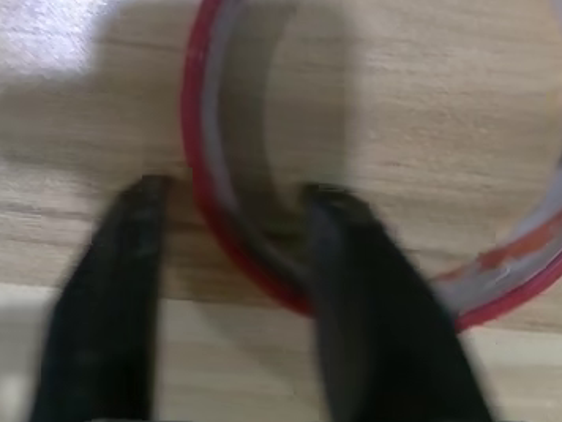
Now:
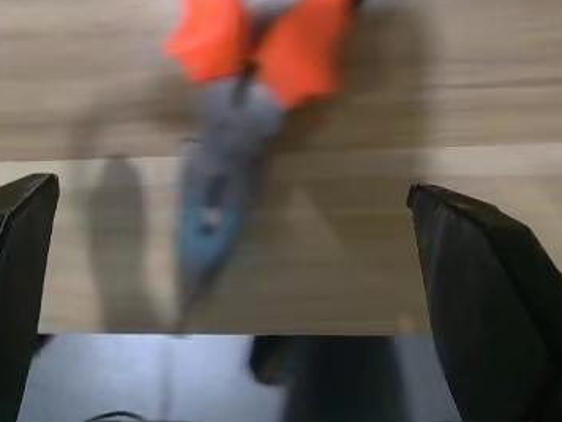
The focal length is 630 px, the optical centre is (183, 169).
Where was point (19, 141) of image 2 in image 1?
out of view
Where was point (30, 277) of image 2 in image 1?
on the gripper
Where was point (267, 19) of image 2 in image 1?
out of view
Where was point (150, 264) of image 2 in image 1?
out of view
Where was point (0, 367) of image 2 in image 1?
on the gripper
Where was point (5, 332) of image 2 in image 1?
on the gripper
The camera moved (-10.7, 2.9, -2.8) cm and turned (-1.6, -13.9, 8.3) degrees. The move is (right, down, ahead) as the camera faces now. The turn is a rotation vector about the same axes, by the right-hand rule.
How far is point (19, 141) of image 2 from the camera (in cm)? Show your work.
Same point in image 1: out of view, so can't triangulate
Depth by eye: about 18.3 cm
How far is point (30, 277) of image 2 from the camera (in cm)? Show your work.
Same point in image 1: it moves with the camera, so can't triangulate
Depth by eye: about 11.0 cm
